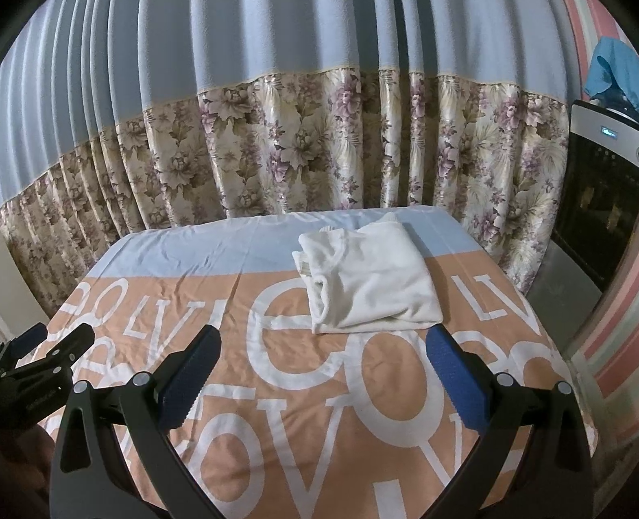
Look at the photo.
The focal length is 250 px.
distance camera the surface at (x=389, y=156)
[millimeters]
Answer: The distance from the camera to the surface at (x=389, y=156) is 697 mm.
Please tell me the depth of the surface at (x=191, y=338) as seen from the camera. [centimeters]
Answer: Relative to the camera, the surface at (x=191, y=338) sits at a depth of 33.9 cm.
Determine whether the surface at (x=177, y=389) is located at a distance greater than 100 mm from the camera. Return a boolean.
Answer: False
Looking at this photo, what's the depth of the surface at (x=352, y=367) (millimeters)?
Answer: From where the picture was taken, the surface at (x=352, y=367) is about 291 mm away.
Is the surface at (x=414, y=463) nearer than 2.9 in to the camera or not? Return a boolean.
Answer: False
